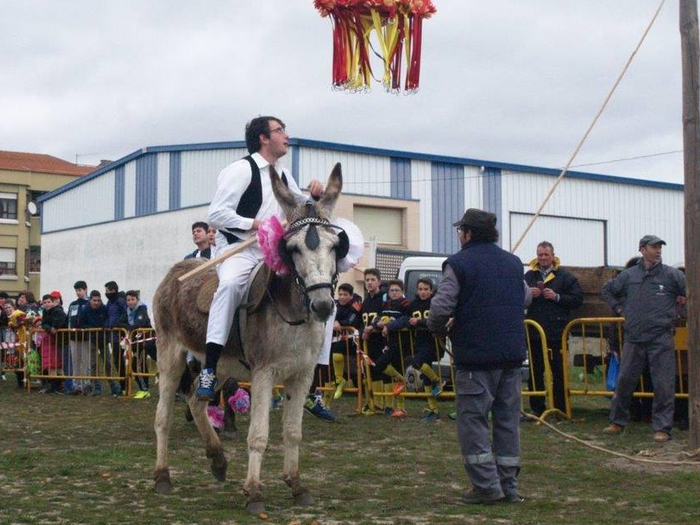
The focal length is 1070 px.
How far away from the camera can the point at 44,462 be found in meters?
10.4

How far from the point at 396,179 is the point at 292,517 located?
3141cm

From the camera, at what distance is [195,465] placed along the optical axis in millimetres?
10159

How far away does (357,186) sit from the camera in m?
37.5

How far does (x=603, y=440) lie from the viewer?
12.1 meters

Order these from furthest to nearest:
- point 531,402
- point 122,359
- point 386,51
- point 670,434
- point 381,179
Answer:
point 381,179
point 122,359
point 531,402
point 670,434
point 386,51

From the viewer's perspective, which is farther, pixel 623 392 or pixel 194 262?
pixel 623 392

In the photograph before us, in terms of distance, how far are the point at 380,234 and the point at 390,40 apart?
2850cm

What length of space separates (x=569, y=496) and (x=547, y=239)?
106ft

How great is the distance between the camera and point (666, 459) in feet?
34.0

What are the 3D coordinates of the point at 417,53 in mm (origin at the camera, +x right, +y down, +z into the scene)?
(627, -1933, 9928)

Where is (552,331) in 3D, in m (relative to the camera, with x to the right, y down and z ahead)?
(2.67, 0.91, 14.27)

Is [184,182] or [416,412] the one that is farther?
[184,182]

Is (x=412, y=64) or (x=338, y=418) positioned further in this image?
(x=338, y=418)

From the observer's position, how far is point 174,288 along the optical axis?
932 cm

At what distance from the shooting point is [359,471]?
974 cm

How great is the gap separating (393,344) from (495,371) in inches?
280

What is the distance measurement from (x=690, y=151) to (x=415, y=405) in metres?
8.09

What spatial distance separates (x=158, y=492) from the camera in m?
8.57

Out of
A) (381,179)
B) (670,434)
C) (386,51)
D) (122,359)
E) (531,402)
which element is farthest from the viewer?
(381,179)

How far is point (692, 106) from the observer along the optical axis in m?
10.2

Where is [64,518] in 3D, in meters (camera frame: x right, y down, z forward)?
(-1.96, 1.76, 7.37)

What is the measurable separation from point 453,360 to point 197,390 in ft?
6.73
